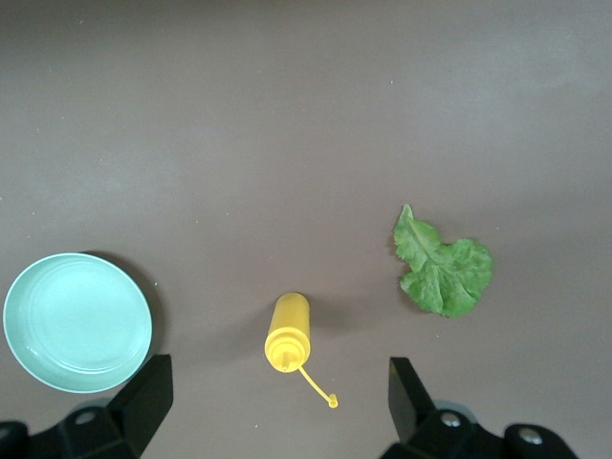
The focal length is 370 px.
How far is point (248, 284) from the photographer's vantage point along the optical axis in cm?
51.7

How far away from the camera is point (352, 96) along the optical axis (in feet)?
1.586

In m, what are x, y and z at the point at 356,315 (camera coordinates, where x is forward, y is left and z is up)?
(0.524, -0.068, -0.119)

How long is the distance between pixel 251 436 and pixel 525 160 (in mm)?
554

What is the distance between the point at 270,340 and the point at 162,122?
31.7cm

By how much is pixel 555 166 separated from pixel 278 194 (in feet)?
1.236

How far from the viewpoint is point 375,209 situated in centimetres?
50.4

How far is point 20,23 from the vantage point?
46.9 centimetres

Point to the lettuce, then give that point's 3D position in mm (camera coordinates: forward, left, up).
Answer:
(443, 273), at (510, -186, -58)

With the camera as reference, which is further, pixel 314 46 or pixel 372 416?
pixel 372 416

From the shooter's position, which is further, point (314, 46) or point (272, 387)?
point (272, 387)

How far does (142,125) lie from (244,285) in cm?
25.4

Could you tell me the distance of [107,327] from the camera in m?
0.517

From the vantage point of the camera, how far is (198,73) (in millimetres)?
478

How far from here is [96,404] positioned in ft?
0.369

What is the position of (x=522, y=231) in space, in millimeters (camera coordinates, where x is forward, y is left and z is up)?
(510, -297, -1)

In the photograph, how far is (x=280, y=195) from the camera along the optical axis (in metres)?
0.500
